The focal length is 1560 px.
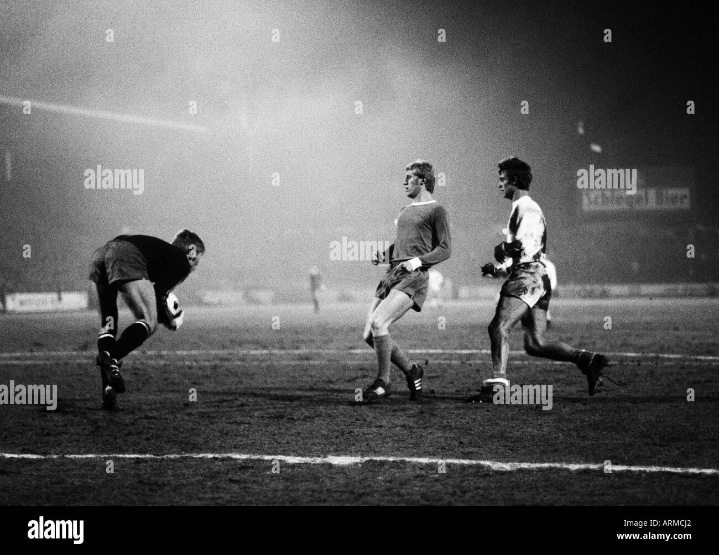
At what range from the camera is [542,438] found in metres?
11.9

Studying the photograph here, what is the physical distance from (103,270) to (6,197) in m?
63.6

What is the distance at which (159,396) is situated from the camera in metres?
16.9

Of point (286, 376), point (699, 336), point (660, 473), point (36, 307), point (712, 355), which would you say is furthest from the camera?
point (36, 307)

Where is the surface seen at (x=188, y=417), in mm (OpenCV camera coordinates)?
(-1555, 1273, 14203)

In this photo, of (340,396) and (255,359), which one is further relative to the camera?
(255,359)

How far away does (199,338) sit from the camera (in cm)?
3509

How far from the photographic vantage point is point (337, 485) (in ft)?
30.0

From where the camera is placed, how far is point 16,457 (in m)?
10.9

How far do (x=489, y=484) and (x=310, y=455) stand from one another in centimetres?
207

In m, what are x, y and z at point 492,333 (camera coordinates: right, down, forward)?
(1.26, 0.53, 14.81)

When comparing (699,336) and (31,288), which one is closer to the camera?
(699,336)

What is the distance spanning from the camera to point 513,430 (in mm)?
12508

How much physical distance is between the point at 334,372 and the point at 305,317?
109 feet

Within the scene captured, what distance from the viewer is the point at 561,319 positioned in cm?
4616

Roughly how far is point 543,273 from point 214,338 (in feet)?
67.3

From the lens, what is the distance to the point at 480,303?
76.1 meters

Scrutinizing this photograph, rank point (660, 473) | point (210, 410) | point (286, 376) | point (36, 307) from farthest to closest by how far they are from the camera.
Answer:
1. point (36, 307)
2. point (286, 376)
3. point (210, 410)
4. point (660, 473)

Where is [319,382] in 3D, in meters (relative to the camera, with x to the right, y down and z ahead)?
(-0.49, 1.31, 19.34)

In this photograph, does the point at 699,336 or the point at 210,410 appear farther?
the point at 699,336

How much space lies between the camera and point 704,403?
15.0m

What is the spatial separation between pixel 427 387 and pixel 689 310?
3997 cm

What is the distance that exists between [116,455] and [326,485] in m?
2.28
